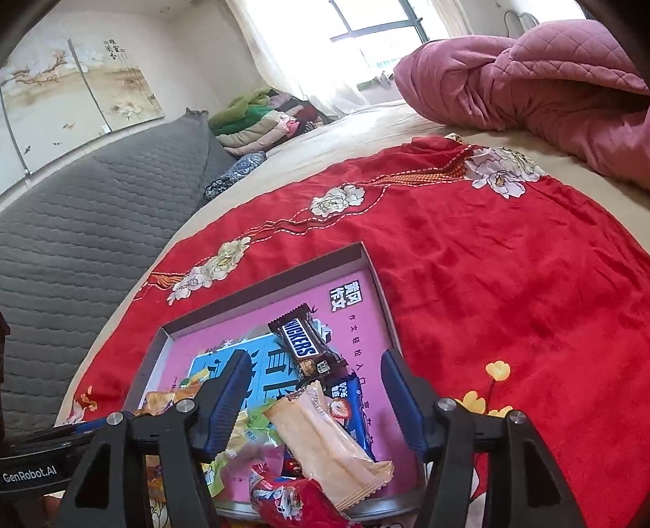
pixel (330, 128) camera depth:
128.4 cm
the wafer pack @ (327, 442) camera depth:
9.5 cm
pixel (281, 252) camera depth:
35.2 cm
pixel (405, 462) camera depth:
10.4 cm
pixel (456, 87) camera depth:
41.8 cm
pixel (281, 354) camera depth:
21.7 cm
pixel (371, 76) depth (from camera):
212.7 cm
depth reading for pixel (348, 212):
36.2 cm
